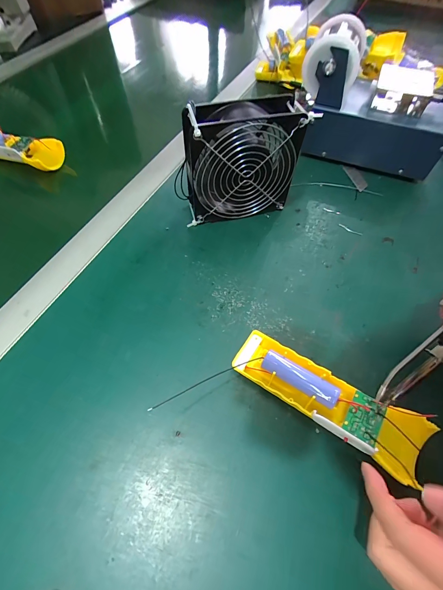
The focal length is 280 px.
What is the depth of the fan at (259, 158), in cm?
32.5
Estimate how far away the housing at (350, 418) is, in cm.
24.1
